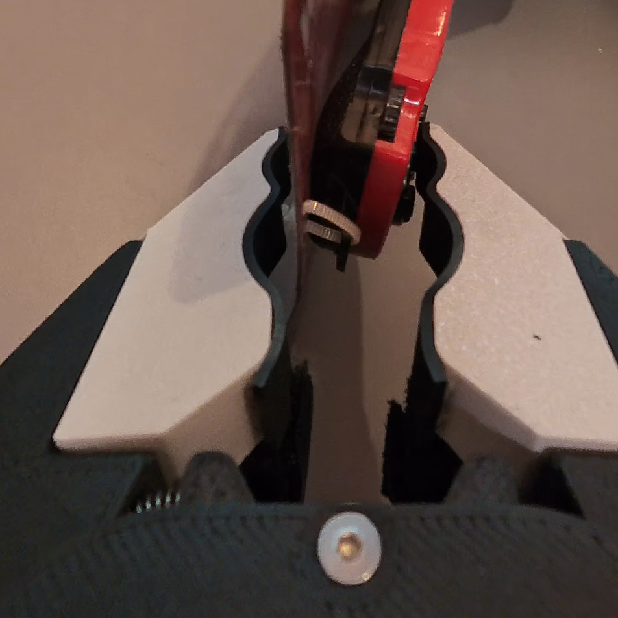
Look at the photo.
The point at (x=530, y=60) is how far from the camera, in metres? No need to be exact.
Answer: 0.25
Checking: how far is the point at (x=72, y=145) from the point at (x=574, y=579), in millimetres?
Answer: 167
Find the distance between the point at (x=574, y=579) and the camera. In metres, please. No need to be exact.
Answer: 0.05
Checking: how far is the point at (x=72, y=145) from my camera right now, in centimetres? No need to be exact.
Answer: 16
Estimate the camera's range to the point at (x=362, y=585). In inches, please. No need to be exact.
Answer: 2
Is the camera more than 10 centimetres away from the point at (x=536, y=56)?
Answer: yes
